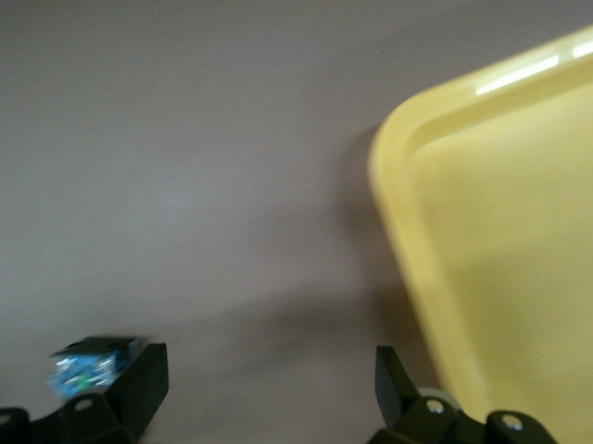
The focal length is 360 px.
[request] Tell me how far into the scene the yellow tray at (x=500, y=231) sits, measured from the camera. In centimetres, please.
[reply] Roughly 20.6 cm
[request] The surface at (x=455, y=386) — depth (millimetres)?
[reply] Roughly 189 mm
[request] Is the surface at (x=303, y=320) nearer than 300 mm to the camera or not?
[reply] Yes
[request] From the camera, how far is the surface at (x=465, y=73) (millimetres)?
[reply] Roughly 203 mm
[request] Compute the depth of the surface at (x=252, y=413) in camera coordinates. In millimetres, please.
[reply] Roughly 224 mm
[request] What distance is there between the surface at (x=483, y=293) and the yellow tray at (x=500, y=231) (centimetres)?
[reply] Roughly 3.8 cm
